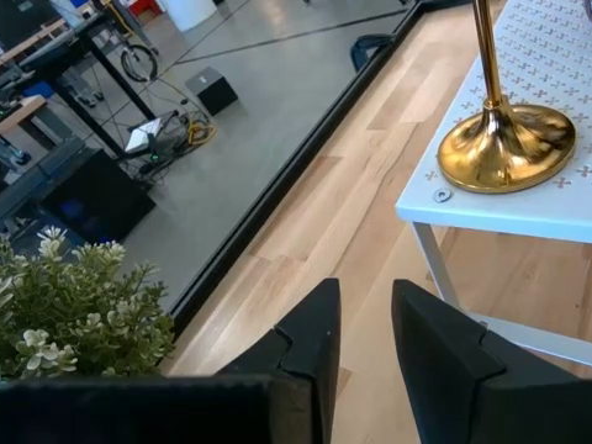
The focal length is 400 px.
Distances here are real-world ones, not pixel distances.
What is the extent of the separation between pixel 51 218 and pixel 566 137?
104.89 inches

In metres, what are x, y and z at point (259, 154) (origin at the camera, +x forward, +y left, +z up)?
(2.677, 0.234, 0.443)

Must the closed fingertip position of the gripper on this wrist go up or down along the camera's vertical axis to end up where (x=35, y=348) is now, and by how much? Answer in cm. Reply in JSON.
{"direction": "down", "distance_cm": 5.0}

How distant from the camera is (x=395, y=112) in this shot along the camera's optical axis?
0.544 metres

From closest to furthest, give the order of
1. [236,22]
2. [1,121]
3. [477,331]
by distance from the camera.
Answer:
[477,331] → [1,121] → [236,22]

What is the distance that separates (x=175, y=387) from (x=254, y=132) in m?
2.990

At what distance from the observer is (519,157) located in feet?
0.588

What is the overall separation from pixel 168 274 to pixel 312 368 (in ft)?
7.435

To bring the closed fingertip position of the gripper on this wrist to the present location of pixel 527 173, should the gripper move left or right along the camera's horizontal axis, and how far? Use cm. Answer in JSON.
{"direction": "right", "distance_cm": 8.7}

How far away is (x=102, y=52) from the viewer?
125.73 inches

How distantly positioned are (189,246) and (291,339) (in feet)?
7.591

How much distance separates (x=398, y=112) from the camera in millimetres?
541

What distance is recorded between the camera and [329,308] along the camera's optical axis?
8.4 cm

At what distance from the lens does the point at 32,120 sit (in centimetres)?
278.6

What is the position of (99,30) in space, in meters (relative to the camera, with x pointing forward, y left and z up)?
(3.179, 1.493, 1.464)

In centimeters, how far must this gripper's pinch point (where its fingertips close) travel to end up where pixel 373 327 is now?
24.5

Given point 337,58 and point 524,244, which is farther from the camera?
point 337,58

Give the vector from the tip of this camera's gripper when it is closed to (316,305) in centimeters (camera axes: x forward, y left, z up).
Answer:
(-2.1, 1.5, 0.2)

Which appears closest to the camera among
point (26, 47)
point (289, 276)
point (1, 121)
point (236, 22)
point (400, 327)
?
point (400, 327)

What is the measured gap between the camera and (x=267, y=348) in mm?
67

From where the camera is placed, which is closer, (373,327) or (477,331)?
(477,331)

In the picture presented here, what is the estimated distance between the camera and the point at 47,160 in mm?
2600

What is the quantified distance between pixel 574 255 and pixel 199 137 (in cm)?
332.8

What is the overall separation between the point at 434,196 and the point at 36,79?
10.890 feet

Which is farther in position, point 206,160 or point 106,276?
point 206,160

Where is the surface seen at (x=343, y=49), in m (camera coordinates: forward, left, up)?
(3.249, -0.392, 1.405)

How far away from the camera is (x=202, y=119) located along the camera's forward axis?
11.529 feet
